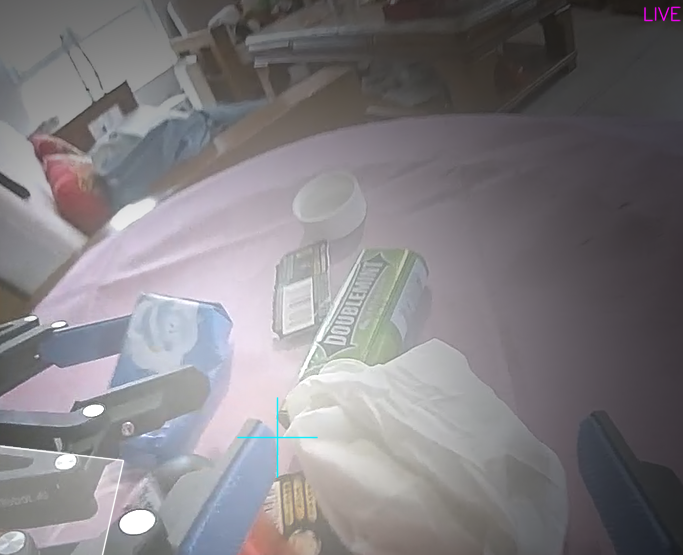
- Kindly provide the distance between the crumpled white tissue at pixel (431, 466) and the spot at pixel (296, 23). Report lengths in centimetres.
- around 256 centimetres
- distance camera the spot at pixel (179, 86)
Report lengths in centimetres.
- around 327 centimetres
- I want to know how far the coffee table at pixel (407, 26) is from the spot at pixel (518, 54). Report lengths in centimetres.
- around 58 centimetres
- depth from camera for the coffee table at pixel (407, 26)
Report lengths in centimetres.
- around 156 centimetres
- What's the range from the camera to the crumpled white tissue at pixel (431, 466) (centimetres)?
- around 10 centimetres
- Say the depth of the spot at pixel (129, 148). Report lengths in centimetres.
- around 97 centimetres
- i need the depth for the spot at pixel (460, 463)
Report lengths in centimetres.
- around 10 centimetres
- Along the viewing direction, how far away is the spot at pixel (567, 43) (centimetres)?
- around 181 centimetres
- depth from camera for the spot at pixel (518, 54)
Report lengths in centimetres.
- around 183 centimetres
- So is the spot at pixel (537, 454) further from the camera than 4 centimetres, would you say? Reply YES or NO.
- YES
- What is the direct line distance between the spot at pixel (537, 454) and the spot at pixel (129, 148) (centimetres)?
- around 106 centimetres
